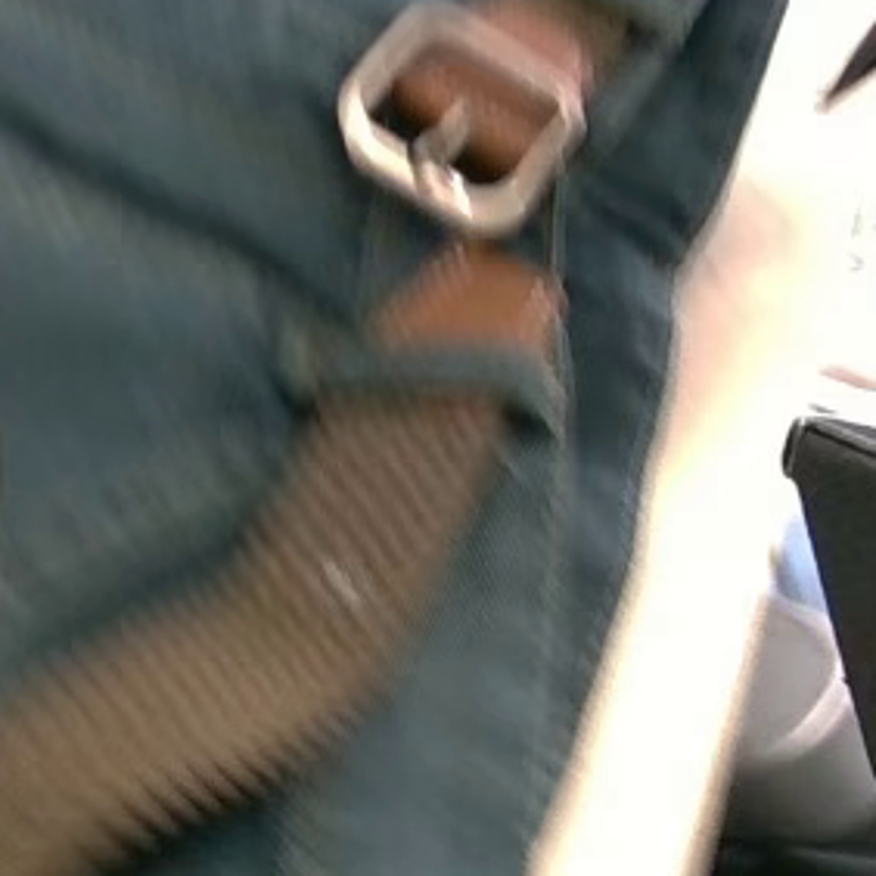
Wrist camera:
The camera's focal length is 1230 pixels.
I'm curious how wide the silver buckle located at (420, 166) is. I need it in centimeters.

~4.1 cm

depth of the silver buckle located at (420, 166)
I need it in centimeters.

~21.5 cm

